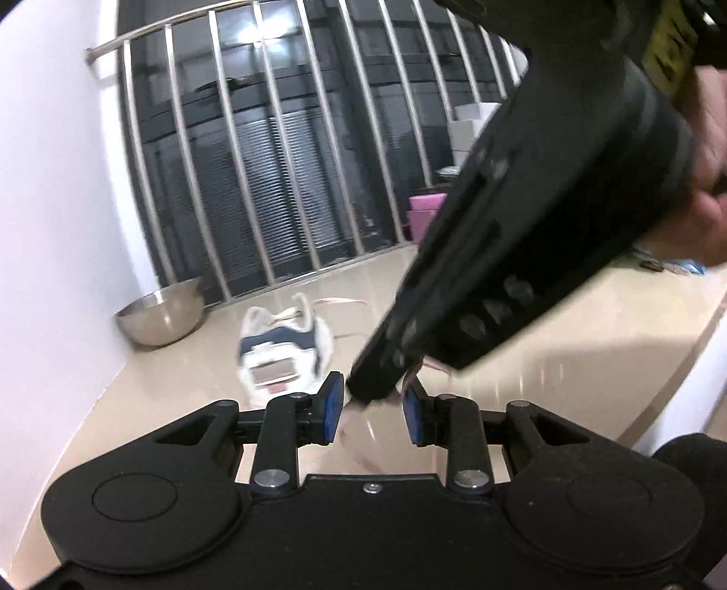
Estimate depth: the spot at pixel (x=236, y=212).
A: 220.8 cm B: 135.8 cm C: 83.5 cm
C
Would you say the spot at pixel (x=416, y=208) sits under 42 cm away from the camera?
A: Yes B: No
B
What's the depth to the spot at pixel (x=170, y=376)?
A: 24.3 cm B: 12.4 cm C: 93.6 cm D: 47.7 cm
D
Estimate the distance from the camera to the spot at pixel (x=381, y=219).
A: 99.0 cm B: 46.7 cm C: 209.8 cm D: 444.8 cm
A
What's the distance from my viewpoint to the spot at pixel (x=381, y=278)?
A: 18.5 cm B: 138.9 cm C: 36.2 cm D: 70.9 cm
D
Q: distance between the spot at pixel (x=381, y=278) and the spot at pixel (x=416, y=208)?
A: 20.1 cm B: 30.5 cm
B
The spot at pixel (x=400, y=18) — depth?
A: 17.7 cm B: 81.0 cm C: 37.9 cm D: 173.2 cm
B
Determine the distance from the spot at pixel (x=615, y=420) to the spot at pixel (x=236, y=212).
A: 48.2 cm B: 90.5 cm C: 169.8 cm
B
